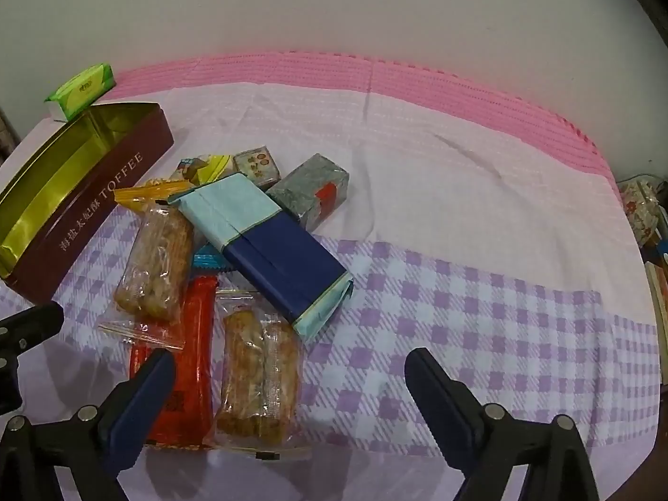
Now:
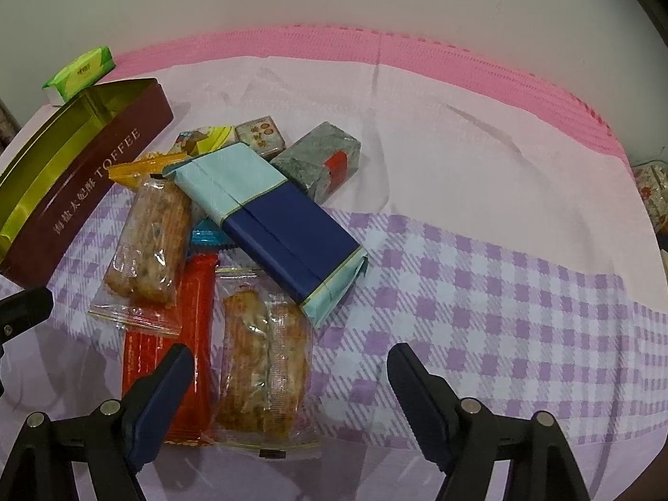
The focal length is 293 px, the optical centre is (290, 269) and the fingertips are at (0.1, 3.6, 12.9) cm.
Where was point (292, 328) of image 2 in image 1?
[285, 344]
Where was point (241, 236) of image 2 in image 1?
[239, 261]
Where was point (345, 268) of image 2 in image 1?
[333, 291]
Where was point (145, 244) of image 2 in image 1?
[152, 266]
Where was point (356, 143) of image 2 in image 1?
[345, 174]
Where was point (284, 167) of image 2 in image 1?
[279, 198]
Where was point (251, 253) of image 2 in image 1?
[248, 277]
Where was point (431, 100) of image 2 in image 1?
[418, 128]
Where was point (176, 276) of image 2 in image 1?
[180, 296]
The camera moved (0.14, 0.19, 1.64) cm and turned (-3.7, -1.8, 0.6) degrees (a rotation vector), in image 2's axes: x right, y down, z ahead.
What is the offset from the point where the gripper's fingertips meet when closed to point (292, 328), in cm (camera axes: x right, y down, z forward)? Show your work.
In image 1: (285, 344)
Lens distortion: small
Without the rotation = (285, 344) rotated by (3.7, 1.8, -0.6) degrees = (295, 324)
Parallax in y = 324 - 328 = -4 px, too small to triangulate
Depth by eye ≈ 13.7 cm
Right of the camera = (x - centre x) × depth / focal length = (292 - 290) × 13.7 / 293 = 0.1 cm
Down from the camera = (y - centre y) × depth / focal length = (328 - 269) × 13.7 / 293 = 2.8 cm
From the fingertips = (right, down, depth) - fingertips = (0.1, 2.8, 13.7) - (0.1, 3.6, 12.9) = (0.0, -0.8, 0.8) cm
Would the fingertips close on that exact spot? maybe
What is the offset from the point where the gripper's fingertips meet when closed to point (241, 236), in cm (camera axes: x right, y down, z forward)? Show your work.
In image 1: (239, 261)
Lens distortion: small
Without the rotation = (239, 261) rotated by (3.7, 1.8, -0.6) degrees = (248, 243)
Parallax in x = 248 - 241 = 7 px, too small to triangulate
Depth by eye ≈ 13.9 cm
Right of the camera = (x - centre x) × depth / focal length = (241 - 290) × 13.9 / 293 = -2.3 cm
Down from the camera = (y - centre y) × depth / focal length = (236 - 269) × 13.9 / 293 = -1.6 cm
From the fingertips = (right, down, depth) - fingertips = (-2.3, -1.6, 13.9) - (0.1, 3.6, 12.9) = (-2.4, -5.2, 1.0) cm
Would the fingertips close on that exact spot? no
